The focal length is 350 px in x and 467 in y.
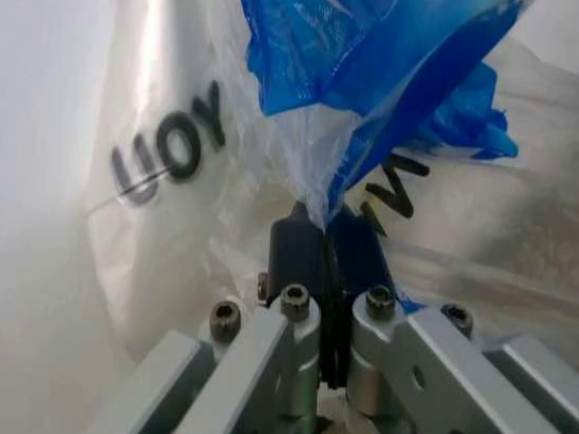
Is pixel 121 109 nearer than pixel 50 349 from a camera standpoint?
Yes

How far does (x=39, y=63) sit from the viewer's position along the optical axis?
7.56 inches

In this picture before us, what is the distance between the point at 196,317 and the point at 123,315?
4.9 cm

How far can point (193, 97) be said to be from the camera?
20.6 cm

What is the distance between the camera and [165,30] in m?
0.193

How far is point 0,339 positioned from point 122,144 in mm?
147

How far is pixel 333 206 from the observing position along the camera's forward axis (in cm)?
11.7

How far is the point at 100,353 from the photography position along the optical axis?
284 mm

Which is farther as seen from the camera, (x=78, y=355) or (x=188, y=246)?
(x=78, y=355)

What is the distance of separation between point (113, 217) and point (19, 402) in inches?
6.10

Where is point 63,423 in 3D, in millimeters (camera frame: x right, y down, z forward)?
(-193, 132, 292)

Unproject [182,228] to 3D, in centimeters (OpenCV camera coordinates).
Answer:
(-7.0, 0.6, 22.6)

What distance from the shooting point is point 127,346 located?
24.3 centimetres

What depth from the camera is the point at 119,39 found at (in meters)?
0.198

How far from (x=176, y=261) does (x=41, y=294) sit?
0.102 metres

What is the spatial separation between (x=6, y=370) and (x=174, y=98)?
201mm

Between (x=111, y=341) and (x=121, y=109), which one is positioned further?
(x=111, y=341)

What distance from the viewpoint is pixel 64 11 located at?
0.188 m

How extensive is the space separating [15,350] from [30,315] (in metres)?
0.025

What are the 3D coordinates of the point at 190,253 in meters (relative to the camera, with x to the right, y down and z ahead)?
(-0.067, 0.019, 0.235)

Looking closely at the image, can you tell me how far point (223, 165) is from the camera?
228mm
